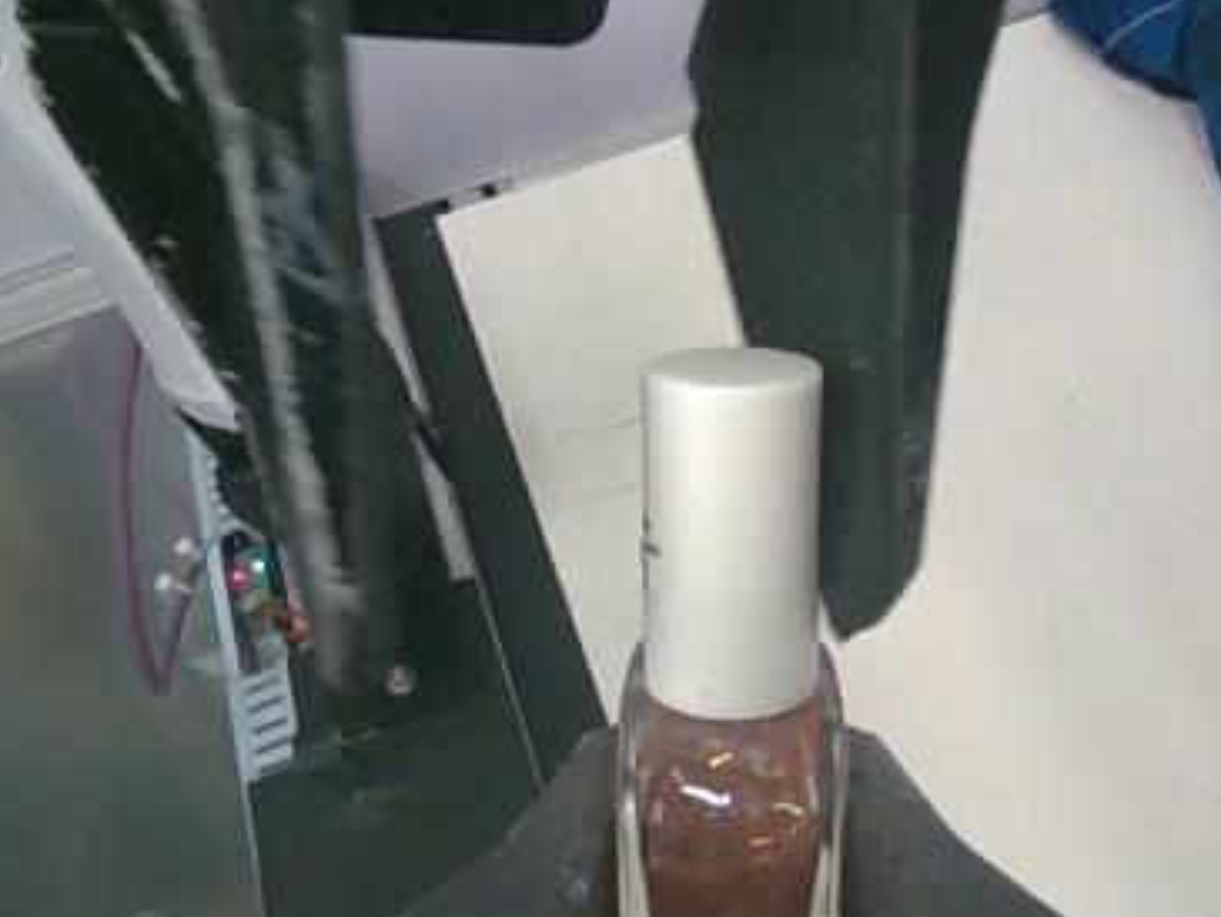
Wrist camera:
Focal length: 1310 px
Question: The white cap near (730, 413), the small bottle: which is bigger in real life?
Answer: the small bottle

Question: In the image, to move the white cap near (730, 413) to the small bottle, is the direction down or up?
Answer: down

